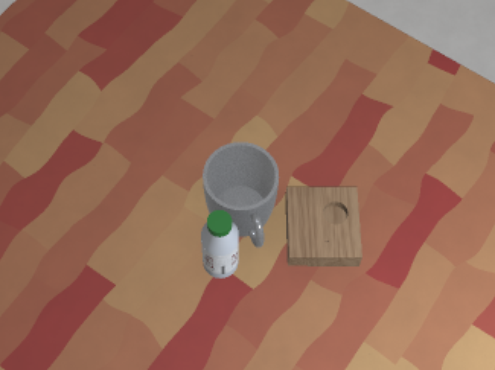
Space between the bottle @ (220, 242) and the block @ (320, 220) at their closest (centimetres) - 6 centimeters
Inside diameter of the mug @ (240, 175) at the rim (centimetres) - 9 centimeters
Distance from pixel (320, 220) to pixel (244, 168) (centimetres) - 12 centimeters
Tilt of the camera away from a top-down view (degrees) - 26°
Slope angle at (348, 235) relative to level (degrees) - 0°
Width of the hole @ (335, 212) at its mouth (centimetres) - 3 centimeters
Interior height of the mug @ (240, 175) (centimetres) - 10 centimeters
